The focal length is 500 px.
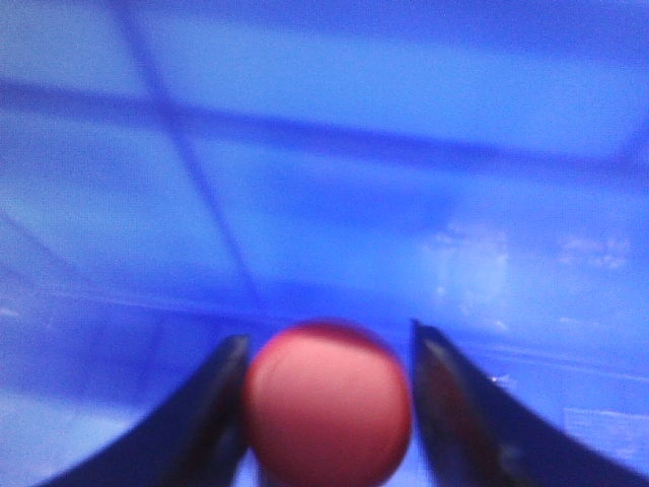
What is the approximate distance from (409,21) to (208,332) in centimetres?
16.0

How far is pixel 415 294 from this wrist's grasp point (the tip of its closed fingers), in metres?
0.04

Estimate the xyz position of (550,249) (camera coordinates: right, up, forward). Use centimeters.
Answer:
(5.1, -0.4, 11.2)

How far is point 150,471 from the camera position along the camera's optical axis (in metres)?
0.07

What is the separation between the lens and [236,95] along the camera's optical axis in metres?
0.08

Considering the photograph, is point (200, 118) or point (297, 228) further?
point (297, 228)

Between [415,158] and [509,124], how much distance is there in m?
0.02

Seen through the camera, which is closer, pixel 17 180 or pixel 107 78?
pixel 107 78

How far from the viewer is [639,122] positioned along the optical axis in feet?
0.24

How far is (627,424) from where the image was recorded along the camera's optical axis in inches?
7.21

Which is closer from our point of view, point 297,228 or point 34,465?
point 297,228

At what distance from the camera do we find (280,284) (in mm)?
161

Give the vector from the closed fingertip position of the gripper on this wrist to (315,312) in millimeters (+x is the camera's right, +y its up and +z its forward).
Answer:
(-5, 2, 68)

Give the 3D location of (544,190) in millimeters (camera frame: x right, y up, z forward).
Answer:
(41, 8, 93)

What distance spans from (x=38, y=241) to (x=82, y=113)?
85 millimetres

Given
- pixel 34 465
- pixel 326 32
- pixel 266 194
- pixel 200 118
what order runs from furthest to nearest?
pixel 34 465 > pixel 266 194 > pixel 200 118 > pixel 326 32

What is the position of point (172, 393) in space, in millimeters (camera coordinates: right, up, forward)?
(-26, -28, 87)

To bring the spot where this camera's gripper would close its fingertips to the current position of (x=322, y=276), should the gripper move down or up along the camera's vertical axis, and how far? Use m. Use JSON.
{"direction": "up", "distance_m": 0.019}

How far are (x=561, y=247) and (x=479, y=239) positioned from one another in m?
0.02

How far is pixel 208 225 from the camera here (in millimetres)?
129

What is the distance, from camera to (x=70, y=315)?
0.20 metres

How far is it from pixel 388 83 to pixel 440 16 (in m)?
0.01

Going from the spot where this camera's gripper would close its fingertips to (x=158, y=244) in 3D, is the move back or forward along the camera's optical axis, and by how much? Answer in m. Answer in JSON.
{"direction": "forward", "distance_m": 0.029}

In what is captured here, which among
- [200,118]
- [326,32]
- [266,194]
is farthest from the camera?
[266,194]

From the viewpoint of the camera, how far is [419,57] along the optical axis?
2.72 inches

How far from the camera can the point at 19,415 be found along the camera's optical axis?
0.19 metres

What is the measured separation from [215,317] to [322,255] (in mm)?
83
